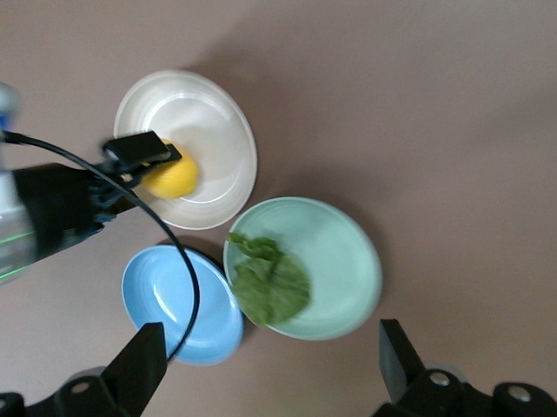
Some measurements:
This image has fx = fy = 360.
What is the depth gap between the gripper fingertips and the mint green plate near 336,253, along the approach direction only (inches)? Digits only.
10.7
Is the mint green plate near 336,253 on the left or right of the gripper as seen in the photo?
right
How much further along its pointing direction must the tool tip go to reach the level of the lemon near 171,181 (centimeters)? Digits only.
26.4
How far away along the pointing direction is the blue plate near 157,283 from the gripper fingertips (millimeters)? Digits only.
374
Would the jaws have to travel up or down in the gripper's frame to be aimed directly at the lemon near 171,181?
up
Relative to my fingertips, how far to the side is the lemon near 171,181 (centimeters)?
left: 13.3
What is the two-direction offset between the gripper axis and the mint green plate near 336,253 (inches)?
right: 2.4 / down: 1.8
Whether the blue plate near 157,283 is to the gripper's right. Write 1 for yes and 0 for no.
0
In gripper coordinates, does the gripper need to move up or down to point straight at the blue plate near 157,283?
down
